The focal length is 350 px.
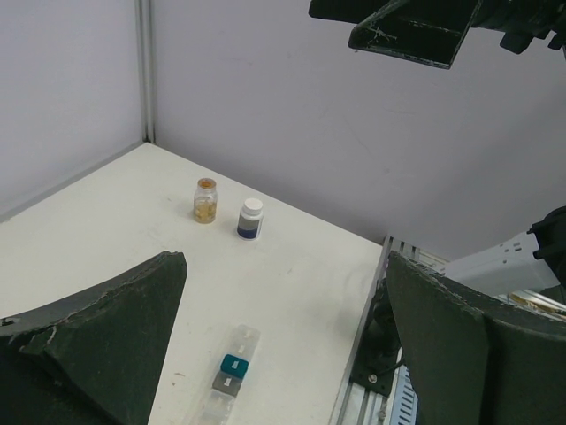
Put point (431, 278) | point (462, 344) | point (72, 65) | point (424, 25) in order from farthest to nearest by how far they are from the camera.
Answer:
point (72, 65)
point (424, 25)
point (431, 278)
point (462, 344)

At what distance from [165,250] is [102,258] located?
116 millimetres

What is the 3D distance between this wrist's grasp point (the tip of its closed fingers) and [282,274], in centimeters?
57.5

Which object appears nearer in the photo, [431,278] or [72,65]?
[431,278]

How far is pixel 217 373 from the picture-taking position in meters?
0.54

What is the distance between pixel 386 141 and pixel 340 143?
0.341 ft

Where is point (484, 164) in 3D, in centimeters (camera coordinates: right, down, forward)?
(41.3, -10.7, 70.8)

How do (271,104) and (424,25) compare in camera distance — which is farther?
(271,104)

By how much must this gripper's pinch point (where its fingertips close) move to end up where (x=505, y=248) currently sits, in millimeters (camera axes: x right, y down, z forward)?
(298, 25, 312)

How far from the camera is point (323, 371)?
0.58 meters

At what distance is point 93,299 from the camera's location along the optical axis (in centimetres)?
8.9

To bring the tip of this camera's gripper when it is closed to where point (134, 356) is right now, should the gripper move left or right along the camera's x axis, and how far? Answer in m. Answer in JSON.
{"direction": "left", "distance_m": 0.045}

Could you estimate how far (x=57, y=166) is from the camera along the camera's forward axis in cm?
76.3

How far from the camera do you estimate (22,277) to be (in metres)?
0.59

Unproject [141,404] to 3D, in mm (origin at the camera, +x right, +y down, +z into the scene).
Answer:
(-45, 59, 108)

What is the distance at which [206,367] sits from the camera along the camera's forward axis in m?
0.54

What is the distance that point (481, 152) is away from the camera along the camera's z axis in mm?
698

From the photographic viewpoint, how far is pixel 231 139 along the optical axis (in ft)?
3.00

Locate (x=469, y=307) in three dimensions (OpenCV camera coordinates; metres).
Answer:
(0.046, 0.023, 0.085)

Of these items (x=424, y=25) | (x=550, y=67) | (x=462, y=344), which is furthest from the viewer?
(x=550, y=67)

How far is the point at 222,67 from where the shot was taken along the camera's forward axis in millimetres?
815

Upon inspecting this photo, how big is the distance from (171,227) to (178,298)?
64.0 centimetres

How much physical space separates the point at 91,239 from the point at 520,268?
28.39 inches

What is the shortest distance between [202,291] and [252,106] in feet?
1.50

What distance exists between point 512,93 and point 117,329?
0.75 m

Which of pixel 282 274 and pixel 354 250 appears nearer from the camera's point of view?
pixel 282 274

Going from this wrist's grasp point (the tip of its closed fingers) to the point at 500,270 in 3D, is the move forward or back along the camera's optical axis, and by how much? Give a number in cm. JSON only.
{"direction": "forward", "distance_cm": 29.9}
